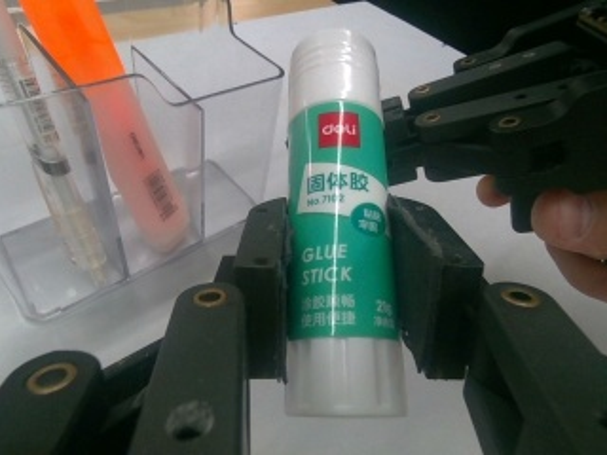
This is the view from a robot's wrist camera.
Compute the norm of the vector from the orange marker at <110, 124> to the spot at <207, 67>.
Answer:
I'd say 3.7 inches.
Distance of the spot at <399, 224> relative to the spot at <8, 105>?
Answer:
The distance is about 4.2 inches.
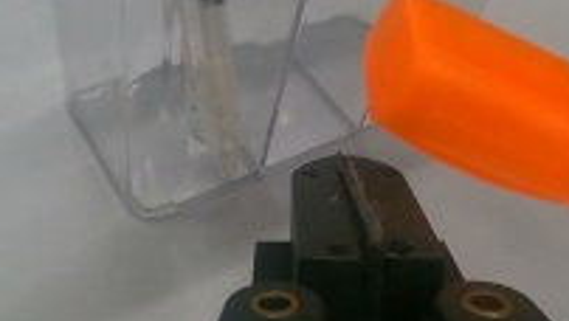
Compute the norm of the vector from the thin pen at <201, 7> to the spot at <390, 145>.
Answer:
I'd say 4.3 inches.
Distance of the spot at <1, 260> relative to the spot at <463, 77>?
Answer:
The distance is about 5.5 inches.
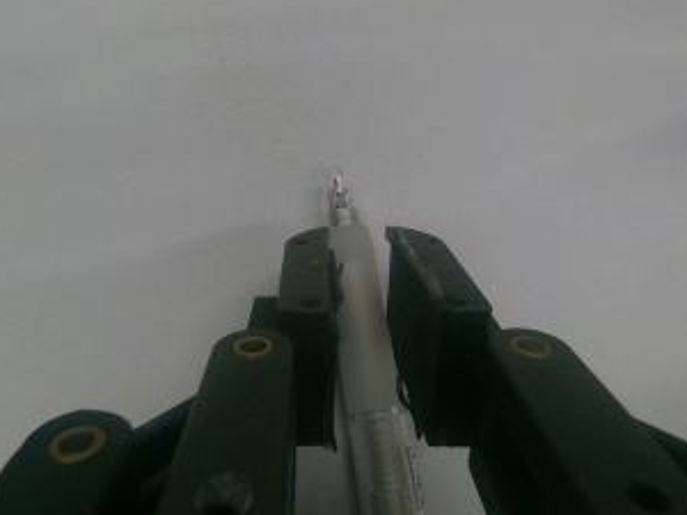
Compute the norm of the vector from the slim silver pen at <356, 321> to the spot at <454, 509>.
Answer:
I'd say 1.5 inches.
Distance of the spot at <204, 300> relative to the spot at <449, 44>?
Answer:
The distance is about 3.8 inches.
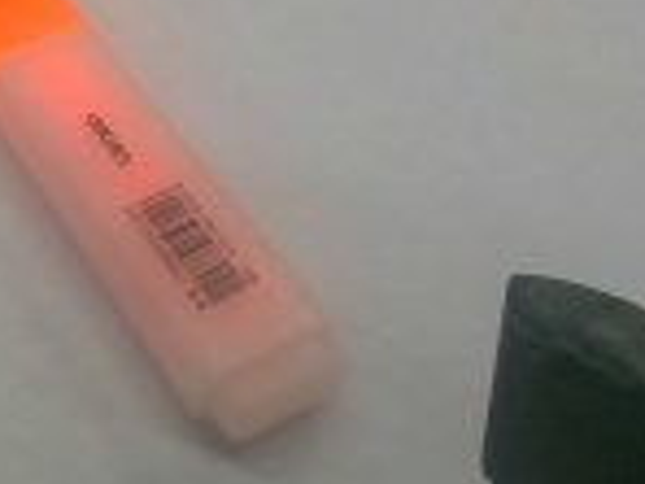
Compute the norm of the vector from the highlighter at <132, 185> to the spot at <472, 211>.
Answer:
I'd say 2.5 inches.
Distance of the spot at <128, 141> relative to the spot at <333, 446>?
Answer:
The distance is about 2.3 inches.
